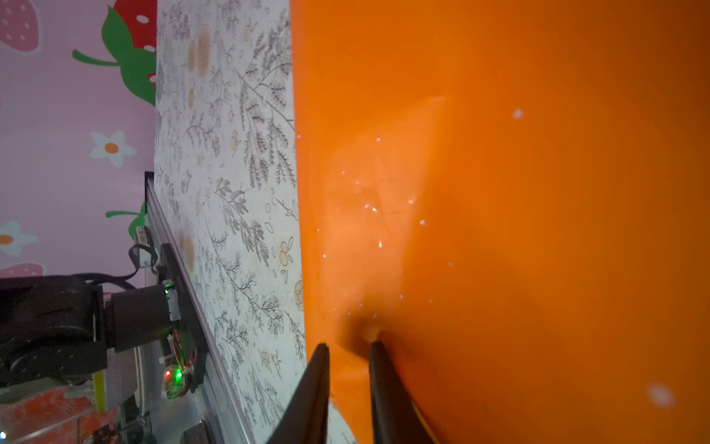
Looking at this photo, what's the depth of pixel (64,91) in metres? Reply in plain English.
Roughly 0.386 m from the viewpoint.

depth of pixel (583,144)
[metres] Reply in plain English.
Looks like 0.049 m.

i need the depth for pixel (370,286)
[metres] Reply in plain English.
Pixel (370,286) sits about 0.094 m away.

Looking at this photo, would you say pixel (248,43) is nearer to the camera than pixel (468,346)? (Y/N)
N

